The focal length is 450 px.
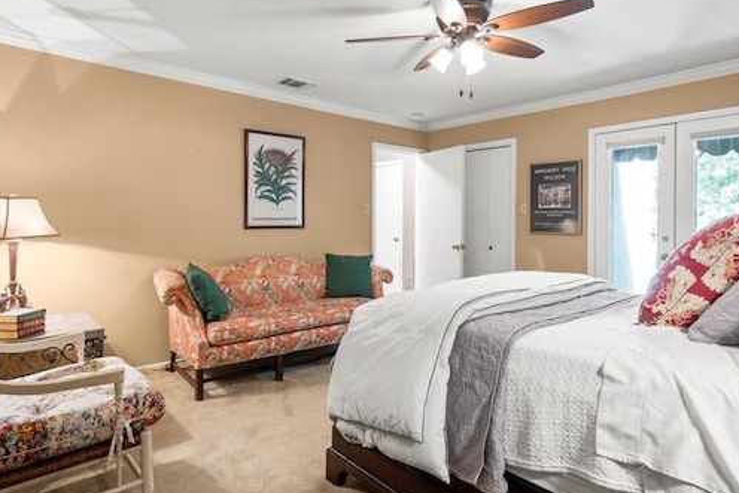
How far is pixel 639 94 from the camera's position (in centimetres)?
431

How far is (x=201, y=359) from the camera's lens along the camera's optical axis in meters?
3.09

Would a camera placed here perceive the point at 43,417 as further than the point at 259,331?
No

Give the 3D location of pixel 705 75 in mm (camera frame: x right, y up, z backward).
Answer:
(2847, 1468, -3936)

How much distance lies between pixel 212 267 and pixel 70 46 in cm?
207

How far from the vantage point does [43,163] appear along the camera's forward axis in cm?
315

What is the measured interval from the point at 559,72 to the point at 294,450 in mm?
3674

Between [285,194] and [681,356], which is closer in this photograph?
[681,356]

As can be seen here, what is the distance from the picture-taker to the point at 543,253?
16.5 feet

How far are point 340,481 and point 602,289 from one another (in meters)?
1.69

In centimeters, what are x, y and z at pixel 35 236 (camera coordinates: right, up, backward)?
(-202, 6, -260)

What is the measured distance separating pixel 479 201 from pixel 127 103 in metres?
4.00

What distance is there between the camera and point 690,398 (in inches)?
49.9

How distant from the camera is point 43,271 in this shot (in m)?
3.17

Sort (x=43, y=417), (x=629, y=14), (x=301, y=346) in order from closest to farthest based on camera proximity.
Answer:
1. (x=43, y=417)
2. (x=629, y=14)
3. (x=301, y=346)

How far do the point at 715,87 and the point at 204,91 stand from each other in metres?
4.43

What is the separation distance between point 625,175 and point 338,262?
2912 mm

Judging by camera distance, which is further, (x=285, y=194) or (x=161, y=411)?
(x=285, y=194)

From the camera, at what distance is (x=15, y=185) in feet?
9.98

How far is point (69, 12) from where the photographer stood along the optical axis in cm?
266

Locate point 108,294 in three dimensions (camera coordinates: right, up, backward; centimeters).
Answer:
(-209, -38, -349)

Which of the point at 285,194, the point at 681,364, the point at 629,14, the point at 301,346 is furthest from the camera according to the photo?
the point at 285,194

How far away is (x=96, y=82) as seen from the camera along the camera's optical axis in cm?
337
